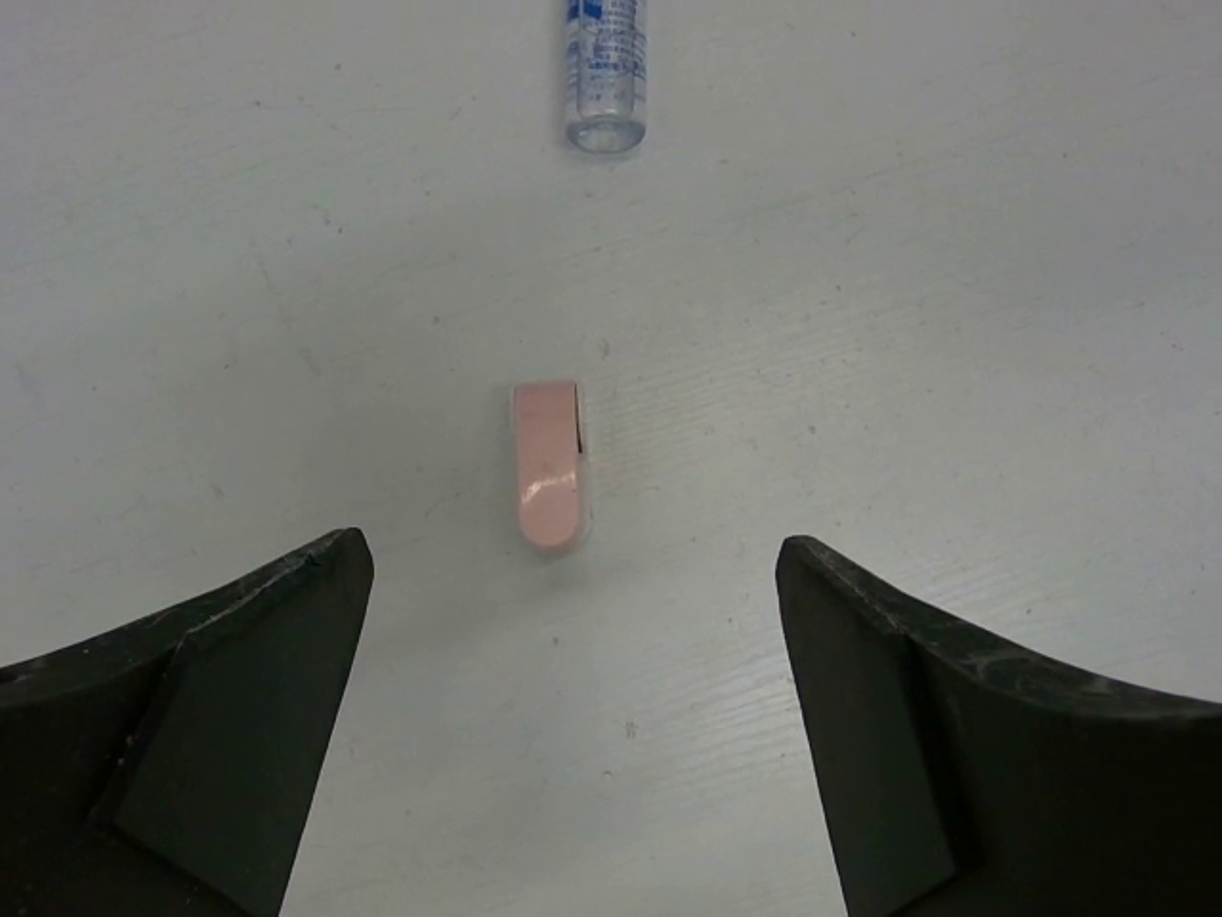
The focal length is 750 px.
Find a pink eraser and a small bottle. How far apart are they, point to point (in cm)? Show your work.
Pink eraser: at (548, 444), depth: about 26.6 cm
Small bottle: at (604, 56), depth: about 29.0 cm
Difference across the image: about 15.3 cm
Depth difference = 29.0 - 26.6 = 2.4 cm
Total distance = sqrt(difference across the image^2 + depth difference^2) = sqrt(15.3^2 + 2.4^2) = 15.5 cm
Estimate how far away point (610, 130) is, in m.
0.299
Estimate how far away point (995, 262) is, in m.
0.302
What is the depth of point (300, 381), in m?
0.307
